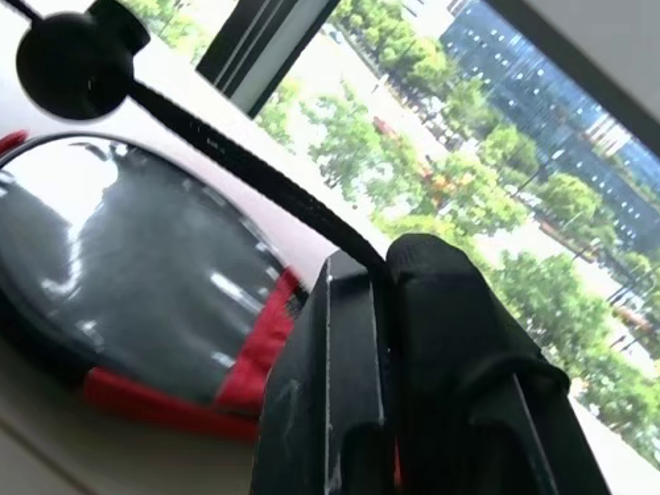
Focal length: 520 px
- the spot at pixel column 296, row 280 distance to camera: 37.6 cm
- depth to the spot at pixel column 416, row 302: 6.8 cm
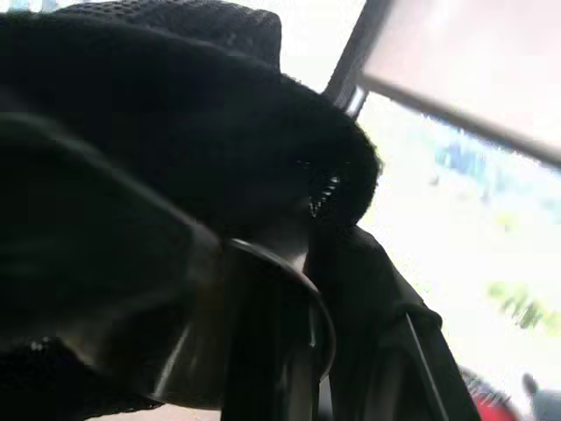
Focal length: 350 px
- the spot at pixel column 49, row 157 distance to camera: 6.4 cm
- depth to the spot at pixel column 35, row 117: 6.7 cm
